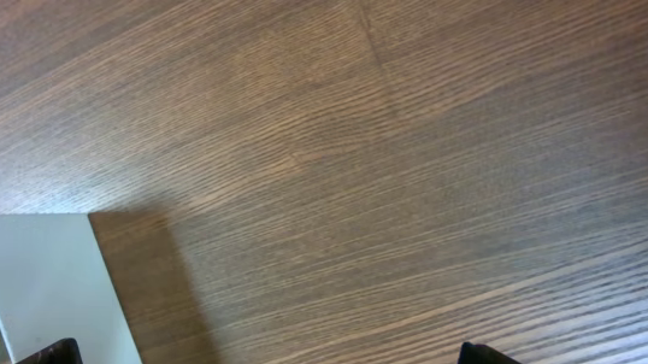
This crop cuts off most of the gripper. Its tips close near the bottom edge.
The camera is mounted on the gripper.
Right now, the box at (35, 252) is 21.0 centimetres from the gripper tips.
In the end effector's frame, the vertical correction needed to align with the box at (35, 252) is 4.9 centimetres down.
